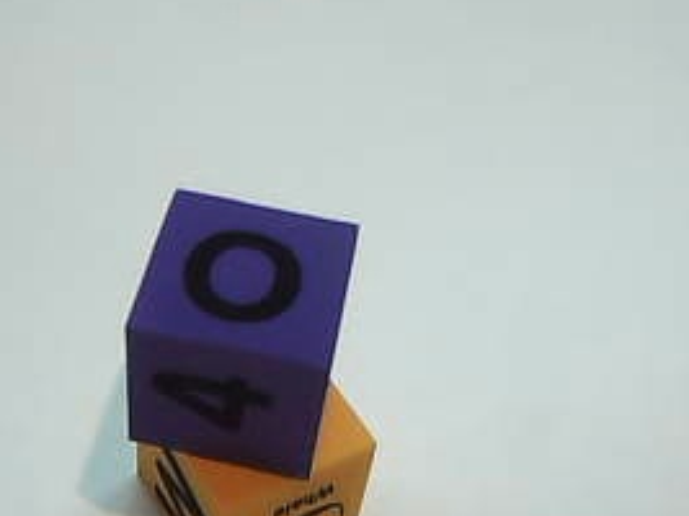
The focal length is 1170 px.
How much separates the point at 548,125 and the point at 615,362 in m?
0.12

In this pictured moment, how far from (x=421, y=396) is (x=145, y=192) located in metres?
0.14

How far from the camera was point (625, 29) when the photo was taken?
0.56 metres

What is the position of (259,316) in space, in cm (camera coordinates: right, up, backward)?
(-2.1, -1.4, -29.0)

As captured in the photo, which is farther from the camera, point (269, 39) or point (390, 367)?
point (269, 39)

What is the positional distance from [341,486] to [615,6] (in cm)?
33.0

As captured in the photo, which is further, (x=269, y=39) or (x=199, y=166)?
(x=269, y=39)

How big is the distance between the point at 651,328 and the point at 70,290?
211mm

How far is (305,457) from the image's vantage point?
0.31 metres

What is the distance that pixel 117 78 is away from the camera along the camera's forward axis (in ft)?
1.64

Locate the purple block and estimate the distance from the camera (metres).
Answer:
(243, 326), 0.287 metres

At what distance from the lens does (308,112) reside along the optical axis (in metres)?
0.50

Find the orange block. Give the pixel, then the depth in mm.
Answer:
(267, 512), 322 mm

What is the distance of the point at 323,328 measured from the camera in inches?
11.41

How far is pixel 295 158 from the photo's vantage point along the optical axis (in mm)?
478

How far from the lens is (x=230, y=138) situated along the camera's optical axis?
482mm

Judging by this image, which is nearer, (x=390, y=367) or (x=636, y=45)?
(x=390, y=367)

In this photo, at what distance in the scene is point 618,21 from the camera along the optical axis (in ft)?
1.87

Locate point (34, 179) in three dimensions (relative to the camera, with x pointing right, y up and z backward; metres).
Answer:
(-0.122, 0.031, -0.451)
